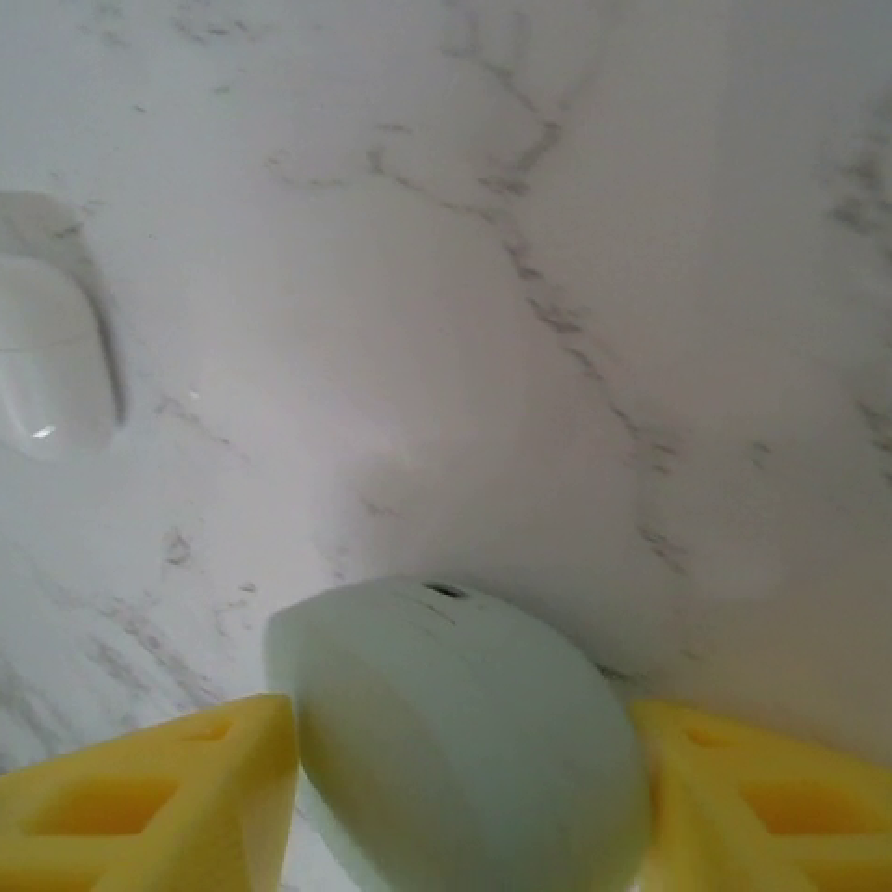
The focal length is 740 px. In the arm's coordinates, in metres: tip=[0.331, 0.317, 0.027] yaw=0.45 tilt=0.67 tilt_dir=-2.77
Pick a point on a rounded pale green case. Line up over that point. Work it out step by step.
Rounded pale green case: at (446, 669)
Spot straight below the gripper: (458, 730)
Error right in the picture ≈ 0.002 m
Error up in the picture ≈ 0.014 m
Picture right, in the arm's axes = (cos(yaw), sin(yaw)) = (cos(0.45), sin(0.45)) = (0.900, 0.435)
Picture up, in the arm's axes = (-sin(yaw), cos(yaw)) = (-0.435, 0.900)
Move = error right × picture right + error up × picture up = 0.002 × (0.900, 0.435) + 0.014 × (-0.435, 0.900) = (-0.004, 0.013) m
Target = tip + move = (0.331, 0.317) + (-0.004, 0.013) = (0.327, 0.330) m
Length of the move = √((-0.004)² + 0.013²) = 0.014 m
Lined up already (within 0.02 m)? 0.014 < 0.02, so yes
